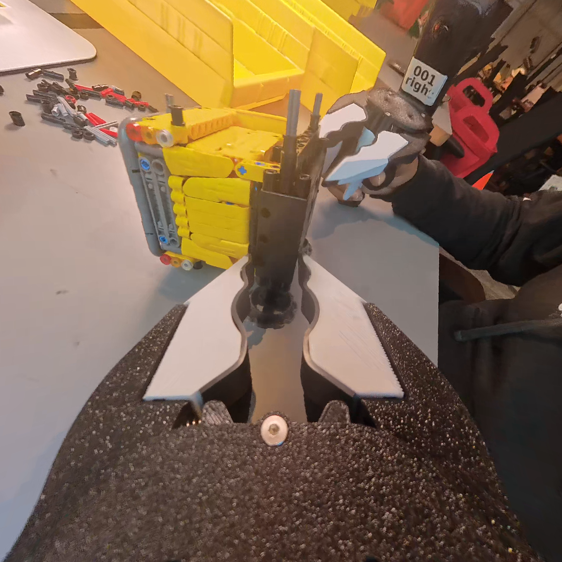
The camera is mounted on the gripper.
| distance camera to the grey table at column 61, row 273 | 16 cm |
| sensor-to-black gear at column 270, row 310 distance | 15 cm |
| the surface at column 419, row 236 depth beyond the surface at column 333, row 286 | 28 cm |
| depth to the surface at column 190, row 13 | 25 cm |
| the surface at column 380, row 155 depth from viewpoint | 21 cm |
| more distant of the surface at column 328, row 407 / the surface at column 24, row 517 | the surface at column 24, row 517 |
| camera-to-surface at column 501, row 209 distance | 34 cm |
